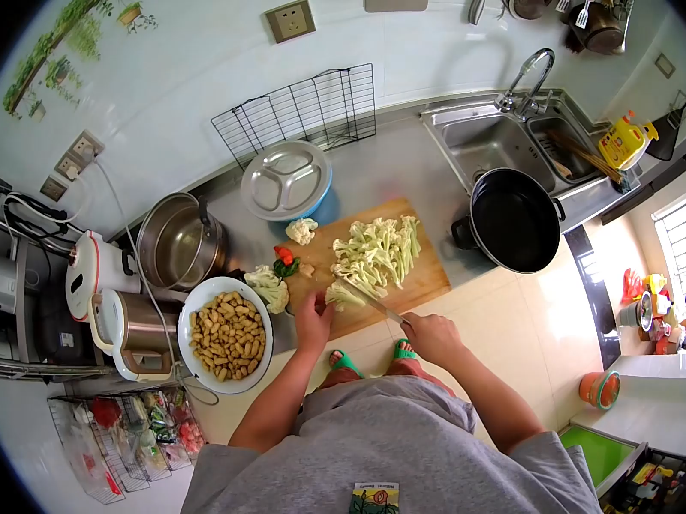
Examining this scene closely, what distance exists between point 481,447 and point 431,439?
0.202 ft

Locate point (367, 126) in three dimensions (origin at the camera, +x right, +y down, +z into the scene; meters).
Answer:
(0.064, -0.370, 0.682)

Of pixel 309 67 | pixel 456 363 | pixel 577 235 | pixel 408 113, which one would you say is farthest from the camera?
pixel 577 235

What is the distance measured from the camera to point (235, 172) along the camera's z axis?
2.412 feet

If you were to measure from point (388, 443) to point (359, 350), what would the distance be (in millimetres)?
1024

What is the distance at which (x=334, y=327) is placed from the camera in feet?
1.891

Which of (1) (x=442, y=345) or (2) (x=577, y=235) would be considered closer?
(1) (x=442, y=345)

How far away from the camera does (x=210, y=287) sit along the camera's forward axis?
1.909 ft

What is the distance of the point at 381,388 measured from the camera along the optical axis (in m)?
0.402

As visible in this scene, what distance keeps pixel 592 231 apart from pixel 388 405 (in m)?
2.107

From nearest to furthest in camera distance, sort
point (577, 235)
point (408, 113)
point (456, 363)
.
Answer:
point (456, 363) → point (408, 113) → point (577, 235)

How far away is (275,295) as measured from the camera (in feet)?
1.840

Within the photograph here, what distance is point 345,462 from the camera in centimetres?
21.2

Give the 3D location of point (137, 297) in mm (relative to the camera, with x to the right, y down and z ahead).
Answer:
(-645, 123, 631)

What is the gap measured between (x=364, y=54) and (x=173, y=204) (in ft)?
2.091

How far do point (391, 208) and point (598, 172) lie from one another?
91.2cm

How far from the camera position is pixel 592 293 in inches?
44.19

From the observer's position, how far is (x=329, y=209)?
71.1 centimetres

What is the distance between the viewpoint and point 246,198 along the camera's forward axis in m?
0.595

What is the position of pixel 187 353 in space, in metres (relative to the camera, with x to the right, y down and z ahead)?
(-0.390, 0.237, 0.543)

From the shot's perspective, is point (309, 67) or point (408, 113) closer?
point (309, 67)

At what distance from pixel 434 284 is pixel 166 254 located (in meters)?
0.726

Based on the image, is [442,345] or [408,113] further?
[408,113]
